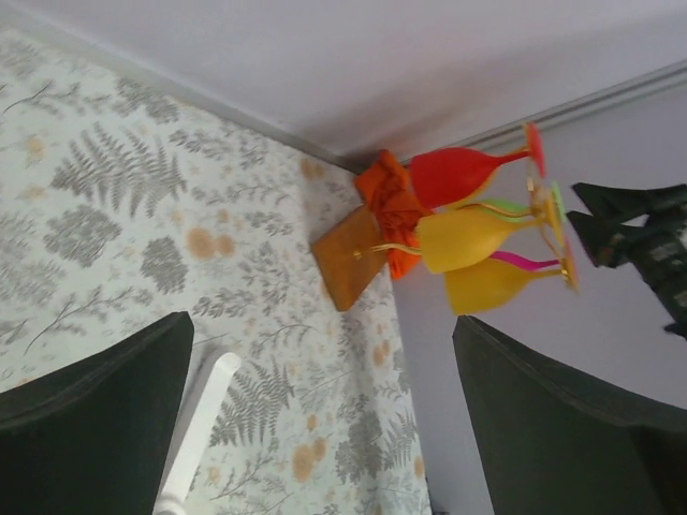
From the camera, how far is the surface at (538, 320)?
=> 87.6 cm
I want to know how far the surface at (455, 104) is from the camera.
=> 78.4 cm
When you look at this photo, can you tell me which of the two, the surface at (97, 111) or the surface at (556, 420), is positioned farther away from the camera that took it?
=> the surface at (97, 111)
How far do you reckon the surface at (97, 111) is from the surface at (556, 420)?
=> 50.1 cm
